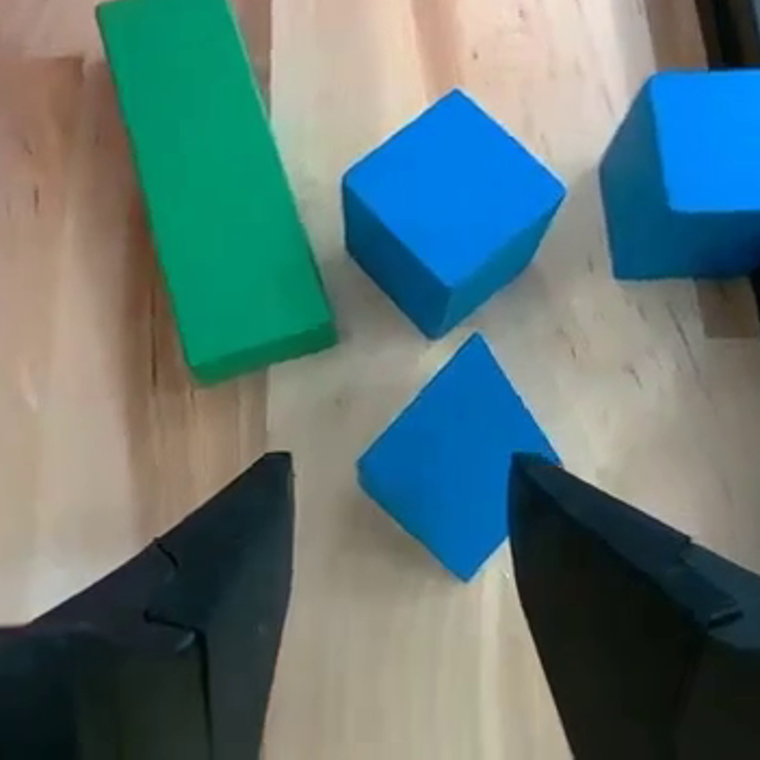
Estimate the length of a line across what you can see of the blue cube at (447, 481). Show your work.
True size ≈ 3.2 cm
Edges: (403, 528), (523, 401)
Apparent size = √((523 − 403)² + (528 − 401)²) = 175 px
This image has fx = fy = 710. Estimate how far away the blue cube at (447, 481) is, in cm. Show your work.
Distance = focal length × true size / apparent size = 710 × 3.2 / 175 = 13.0 cm
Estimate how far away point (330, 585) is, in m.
0.138
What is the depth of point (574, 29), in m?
0.174
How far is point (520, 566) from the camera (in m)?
0.097
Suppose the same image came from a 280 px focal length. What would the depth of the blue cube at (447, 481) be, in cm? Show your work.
Distance = focal length × true size / apparent size = 280 × 3.2 / 175 = 5.1 cm
